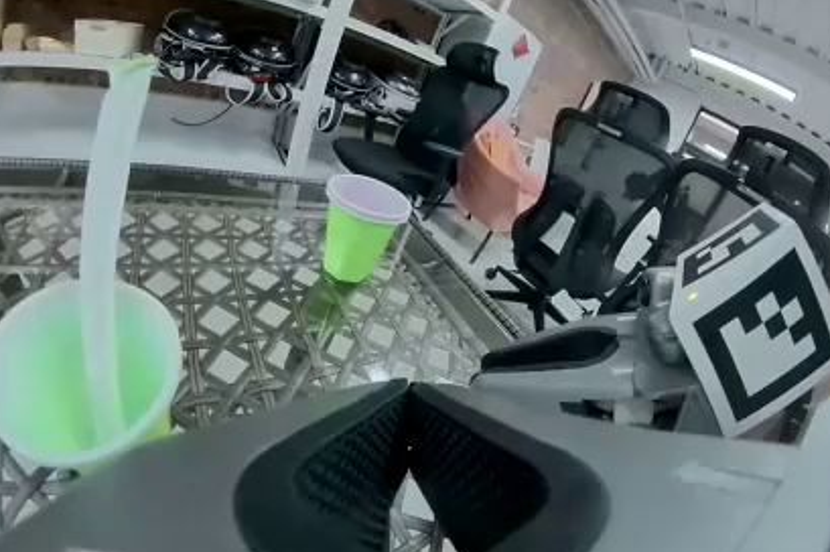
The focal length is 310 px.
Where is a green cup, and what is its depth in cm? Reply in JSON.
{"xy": [354, 258], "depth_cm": 26.3}
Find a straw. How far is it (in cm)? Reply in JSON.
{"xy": [132, 90], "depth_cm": 8.8}
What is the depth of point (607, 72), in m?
3.570
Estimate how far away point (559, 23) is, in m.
2.717
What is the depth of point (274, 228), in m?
0.326
